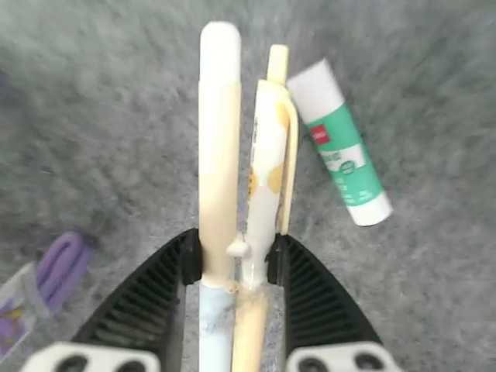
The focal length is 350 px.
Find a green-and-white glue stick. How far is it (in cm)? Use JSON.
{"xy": [314, 88], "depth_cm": 15.2}
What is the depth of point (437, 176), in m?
0.18
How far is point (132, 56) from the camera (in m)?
0.16
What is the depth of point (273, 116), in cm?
10.4
